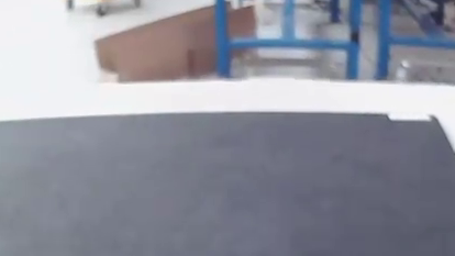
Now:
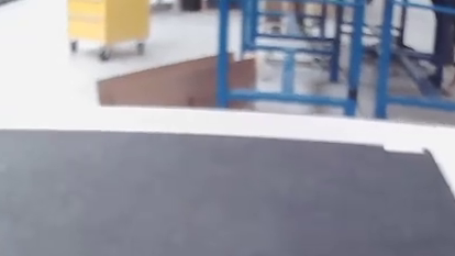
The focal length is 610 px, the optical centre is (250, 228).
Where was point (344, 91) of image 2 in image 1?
[346, 33]
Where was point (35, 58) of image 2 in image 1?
[32, 19]
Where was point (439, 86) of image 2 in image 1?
[441, 22]
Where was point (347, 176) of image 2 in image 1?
[353, 153]
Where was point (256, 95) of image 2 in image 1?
[257, 42]
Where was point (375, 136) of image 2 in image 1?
[379, 103]
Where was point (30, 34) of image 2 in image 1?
out of view
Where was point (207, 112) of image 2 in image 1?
[205, 85]
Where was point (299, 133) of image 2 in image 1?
[301, 103]
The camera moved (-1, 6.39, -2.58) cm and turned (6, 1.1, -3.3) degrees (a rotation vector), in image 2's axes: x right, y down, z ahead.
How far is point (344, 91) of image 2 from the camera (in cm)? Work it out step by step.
Same point in image 1: (346, 33)
Lens distortion: too large to triangulate
Depth ~ 427.5 cm
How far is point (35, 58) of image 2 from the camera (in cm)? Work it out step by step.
Same point in image 1: (32, 19)
Lens distortion: too large to triangulate
Depth ~ 501.0 cm
